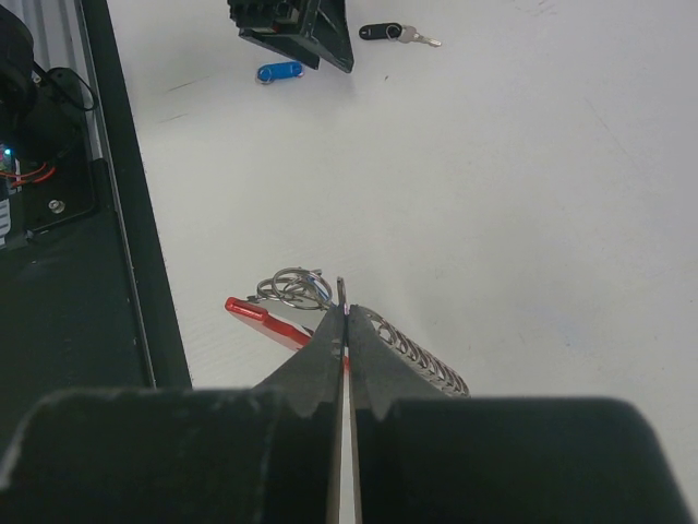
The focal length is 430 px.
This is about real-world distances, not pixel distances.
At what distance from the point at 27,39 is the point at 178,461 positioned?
476 millimetres

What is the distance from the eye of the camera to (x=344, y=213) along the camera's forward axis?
15.61 inches

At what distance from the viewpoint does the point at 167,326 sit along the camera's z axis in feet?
1.211

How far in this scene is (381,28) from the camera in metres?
0.473

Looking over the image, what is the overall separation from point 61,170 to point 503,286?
43.8cm

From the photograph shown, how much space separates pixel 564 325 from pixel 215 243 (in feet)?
1.024

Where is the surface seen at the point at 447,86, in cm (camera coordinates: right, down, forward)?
(10.2, -19.0, 44.5)

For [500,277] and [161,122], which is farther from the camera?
[161,122]

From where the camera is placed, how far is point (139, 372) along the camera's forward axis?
0.351 metres

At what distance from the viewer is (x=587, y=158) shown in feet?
1.325

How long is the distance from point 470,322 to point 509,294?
0.043 metres

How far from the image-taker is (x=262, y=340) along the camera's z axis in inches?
14.09

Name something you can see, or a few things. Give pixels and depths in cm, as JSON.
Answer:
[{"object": "blue key", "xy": [279, 71], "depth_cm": 45.8}, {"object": "black key", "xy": [382, 33], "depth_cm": 47.1}, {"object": "black base strip", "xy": [76, 284], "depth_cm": 38.0}]

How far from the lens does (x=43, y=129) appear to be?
39.9 cm

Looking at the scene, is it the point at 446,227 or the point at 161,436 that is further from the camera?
the point at 446,227

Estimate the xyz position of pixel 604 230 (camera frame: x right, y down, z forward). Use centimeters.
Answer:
(22.7, -3.3, 37.7)

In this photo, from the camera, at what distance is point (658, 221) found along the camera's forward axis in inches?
14.86

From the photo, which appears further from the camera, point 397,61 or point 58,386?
point 397,61
